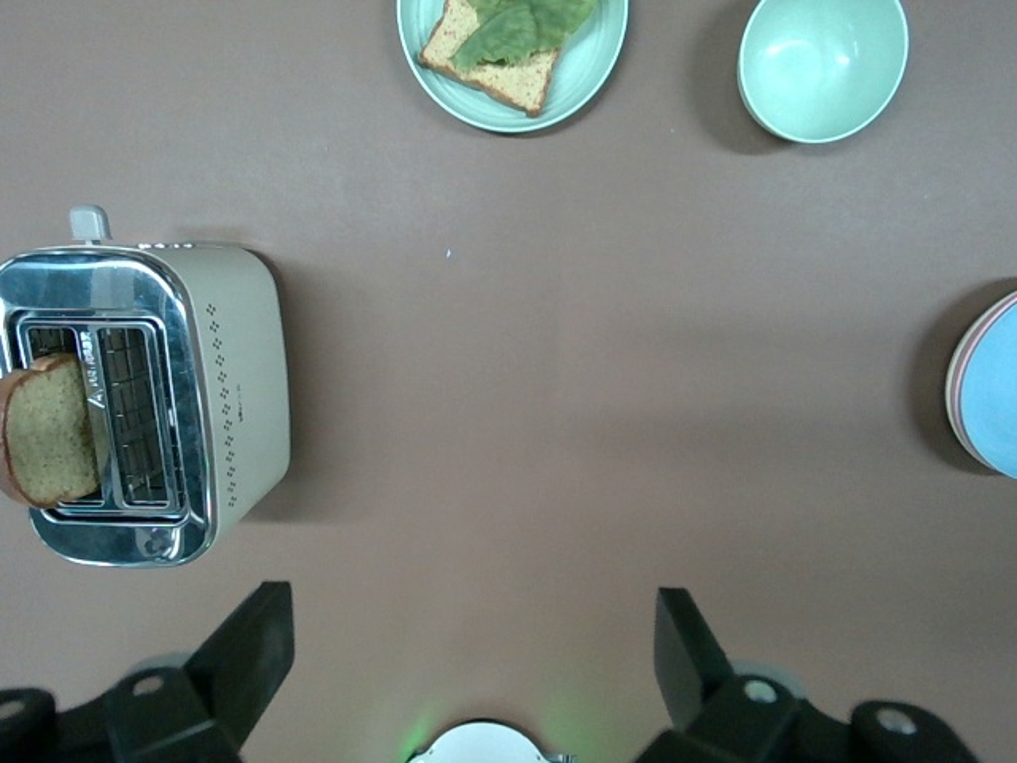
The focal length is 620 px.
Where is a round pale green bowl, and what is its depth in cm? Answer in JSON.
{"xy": [820, 62], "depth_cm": 53.6}
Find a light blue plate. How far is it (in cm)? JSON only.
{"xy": [588, 59], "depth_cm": 53.7}
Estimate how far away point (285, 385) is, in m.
0.602
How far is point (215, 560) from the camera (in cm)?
67.2
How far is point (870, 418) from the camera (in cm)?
61.5
